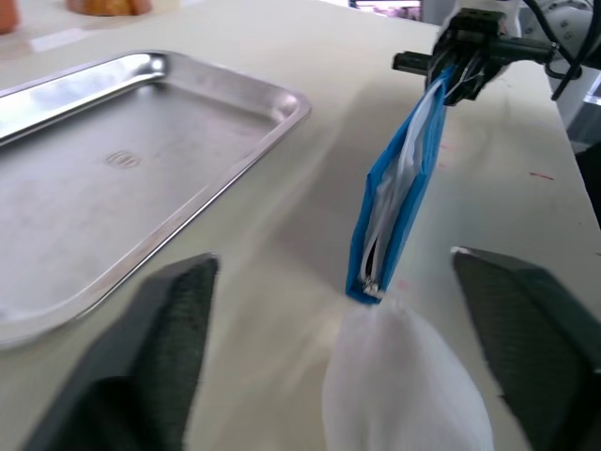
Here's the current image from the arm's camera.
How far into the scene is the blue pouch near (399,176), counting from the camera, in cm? Its depth is about 17.8 centimetres.
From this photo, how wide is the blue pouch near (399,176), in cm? Roughly 2.9 centimetres.
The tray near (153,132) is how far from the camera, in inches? 12.3 inches or so.
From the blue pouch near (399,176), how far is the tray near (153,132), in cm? ~22.6 centimetres
